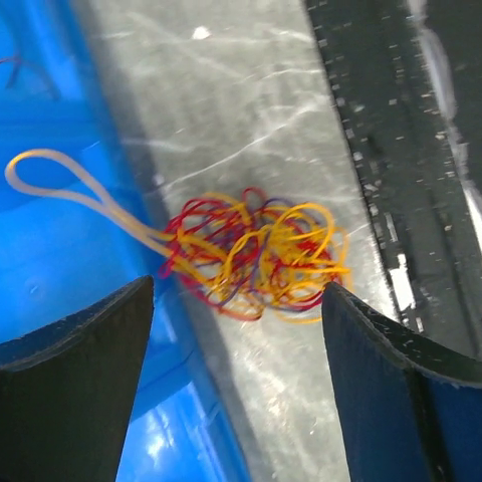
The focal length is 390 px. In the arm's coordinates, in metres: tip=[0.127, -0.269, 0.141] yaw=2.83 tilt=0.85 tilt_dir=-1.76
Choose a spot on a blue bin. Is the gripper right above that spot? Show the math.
Blue bin: pixel (16, 87)
Where the gripper would land: (266, 264)
Error right in the picture: about -0.189 m
Error up in the picture: about 0.125 m
Picture right, in the arm's axes = (cos(yaw), sin(yaw)) = (cos(2.83), sin(2.83)) = (-0.952, 0.307)
Picture up, in the arm's axes = (-sin(yaw), cos(yaw)) = (-0.307, -0.952)
Move = error right * picture right + error up * picture up = -0.189 * (-0.952, 0.307) + 0.125 * (-0.307, -0.952) = (0.142, -0.177) m
Goal = tip + move = (0.127, -0.269) + (0.142, -0.177) = (0.269, -0.446) m
Length of the move = sqrt(0.142^2 + (-0.177)^2) = 0.227 m
Lined up (within 0.02 m)? 0.227 >= 0.02, so no
